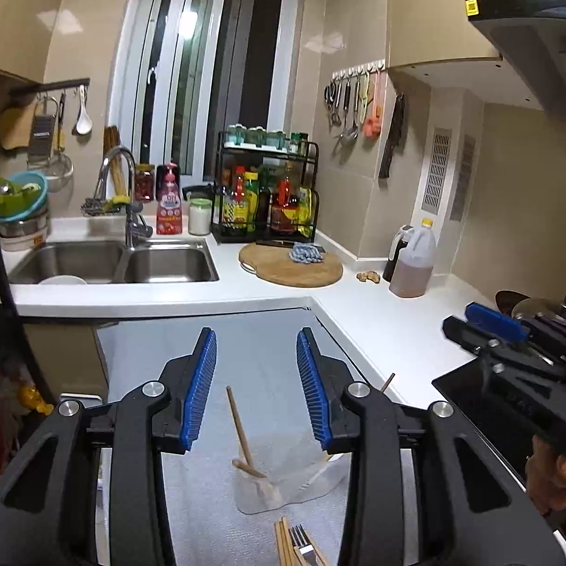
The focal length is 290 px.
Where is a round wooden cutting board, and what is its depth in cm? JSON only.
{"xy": [271, 263], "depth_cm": 90.9}
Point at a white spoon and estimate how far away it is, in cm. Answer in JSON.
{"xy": [82, 126], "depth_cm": 87.1}
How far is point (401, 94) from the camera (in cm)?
70.4
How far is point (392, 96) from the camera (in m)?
0.71
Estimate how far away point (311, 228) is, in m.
1.16
